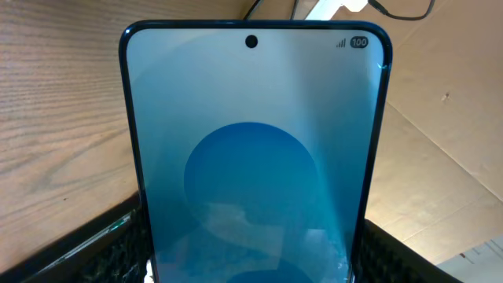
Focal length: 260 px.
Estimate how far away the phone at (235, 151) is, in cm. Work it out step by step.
Real size: about 7.1 cm
Endpoints: (134, 151), (375, 151)
Size in pixels = 375 - 134 = 241 px
Distance from the camera = focal length * real size / size in pixels = 260 * 7.1 / 241 = 7.7 cm
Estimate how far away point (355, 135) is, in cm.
7.3
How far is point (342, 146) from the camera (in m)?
0.074
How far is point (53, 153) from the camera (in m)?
0.192
